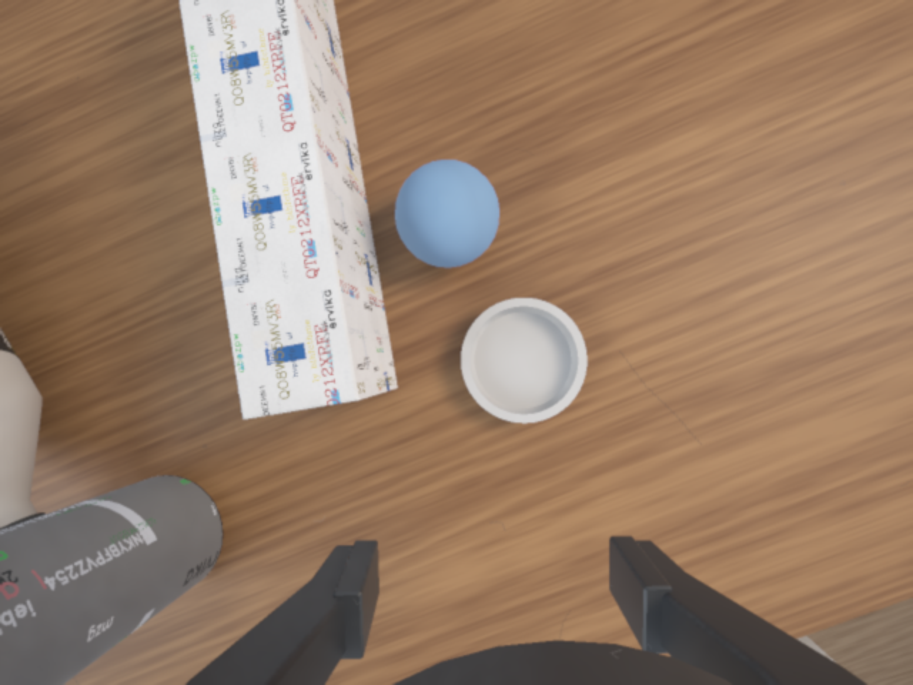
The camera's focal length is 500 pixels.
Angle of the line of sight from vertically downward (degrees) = 5
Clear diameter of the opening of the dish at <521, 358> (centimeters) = 4.6
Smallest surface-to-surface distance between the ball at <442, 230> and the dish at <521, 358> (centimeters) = 2.1
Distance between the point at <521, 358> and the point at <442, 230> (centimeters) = 6.8
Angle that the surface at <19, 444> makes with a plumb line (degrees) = 8
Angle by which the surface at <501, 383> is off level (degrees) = 0
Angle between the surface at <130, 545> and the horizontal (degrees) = 90
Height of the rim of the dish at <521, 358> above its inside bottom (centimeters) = 0.8
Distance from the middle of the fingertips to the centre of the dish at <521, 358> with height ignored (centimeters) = 5.3
